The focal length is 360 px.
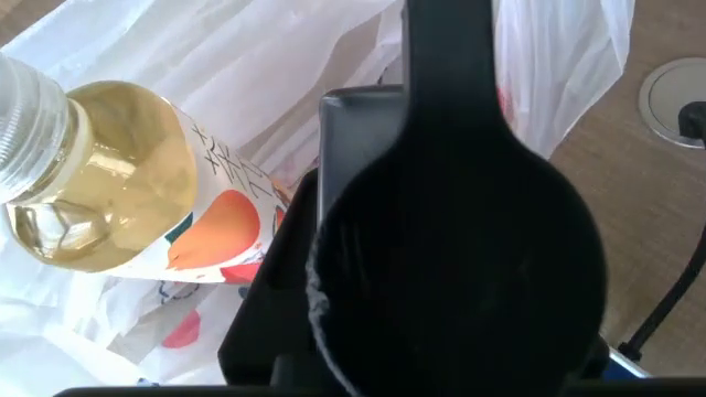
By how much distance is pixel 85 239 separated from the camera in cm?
10.9

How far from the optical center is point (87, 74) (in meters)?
0.15

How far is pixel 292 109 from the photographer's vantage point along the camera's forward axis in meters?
0.26

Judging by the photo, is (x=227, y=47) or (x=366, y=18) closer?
(x=227, y=47)

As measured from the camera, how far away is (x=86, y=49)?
0.493ft

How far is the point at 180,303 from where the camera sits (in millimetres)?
238

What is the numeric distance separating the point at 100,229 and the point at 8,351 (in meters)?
0.17

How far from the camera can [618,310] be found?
0.634 ft

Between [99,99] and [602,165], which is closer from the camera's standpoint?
[99,99]

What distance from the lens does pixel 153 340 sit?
22.8cm

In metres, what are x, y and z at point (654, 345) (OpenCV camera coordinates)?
(0.157, 0.078, 0.186)

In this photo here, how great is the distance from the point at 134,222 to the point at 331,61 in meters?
0.18

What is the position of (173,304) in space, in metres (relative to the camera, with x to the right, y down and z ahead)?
(-0.121, 0.073, 0.238)

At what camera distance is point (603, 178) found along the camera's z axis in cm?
21.5

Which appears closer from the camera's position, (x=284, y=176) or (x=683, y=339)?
(x=683, y=339)

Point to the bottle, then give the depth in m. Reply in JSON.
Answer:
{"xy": [99, 189], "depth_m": 0.104}

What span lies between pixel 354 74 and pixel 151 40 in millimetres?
136

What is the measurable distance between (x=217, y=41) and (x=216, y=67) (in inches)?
0.60
